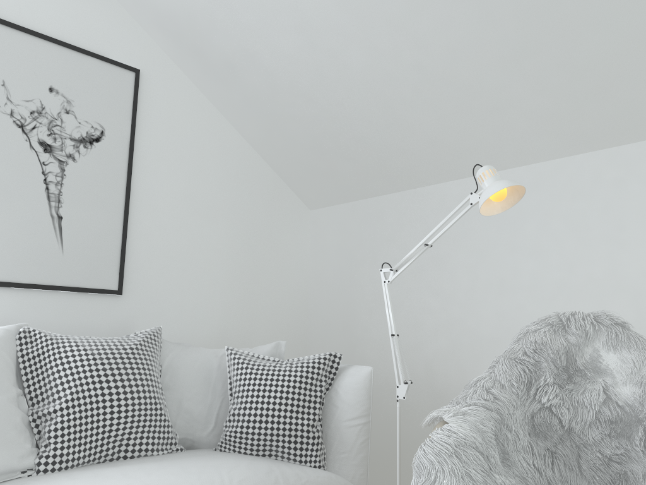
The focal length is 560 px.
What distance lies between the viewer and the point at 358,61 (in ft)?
7.71

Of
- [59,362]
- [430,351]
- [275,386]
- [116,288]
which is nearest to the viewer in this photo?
[59,362]

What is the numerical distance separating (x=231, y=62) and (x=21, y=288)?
53.5 inches

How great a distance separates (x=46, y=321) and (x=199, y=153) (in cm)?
110

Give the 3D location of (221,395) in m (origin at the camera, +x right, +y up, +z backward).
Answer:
(-0.39, -0.59, -2.16)

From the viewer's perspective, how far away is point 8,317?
85.6 inches

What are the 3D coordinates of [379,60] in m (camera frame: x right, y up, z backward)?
(0.23, 0.75, -2.30)

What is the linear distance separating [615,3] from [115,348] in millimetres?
2012

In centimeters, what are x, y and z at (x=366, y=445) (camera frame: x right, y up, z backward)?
(15, -72, -200)

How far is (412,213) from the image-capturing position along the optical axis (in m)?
2.83

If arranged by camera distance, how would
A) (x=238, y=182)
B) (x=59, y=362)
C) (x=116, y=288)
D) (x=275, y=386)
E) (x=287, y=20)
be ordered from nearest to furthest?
(x=59, y=362) < (x=275, y=386) < (x=287, y=20) < (x=116, y=288) < (x=238, y=182)

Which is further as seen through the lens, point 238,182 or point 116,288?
point 238,182

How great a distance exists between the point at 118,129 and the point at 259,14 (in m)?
0.83

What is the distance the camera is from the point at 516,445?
1.48 metres

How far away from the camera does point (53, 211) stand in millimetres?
2326

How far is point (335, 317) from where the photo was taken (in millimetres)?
3123

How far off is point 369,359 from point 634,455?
5.19ft

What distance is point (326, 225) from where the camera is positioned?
3.27 meters

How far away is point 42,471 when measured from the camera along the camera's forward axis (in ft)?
5.36

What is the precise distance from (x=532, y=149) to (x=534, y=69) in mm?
401

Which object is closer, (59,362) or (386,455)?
(59,362)

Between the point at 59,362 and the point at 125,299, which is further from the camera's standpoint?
the point at 125,299

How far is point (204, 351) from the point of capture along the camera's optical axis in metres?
2.27
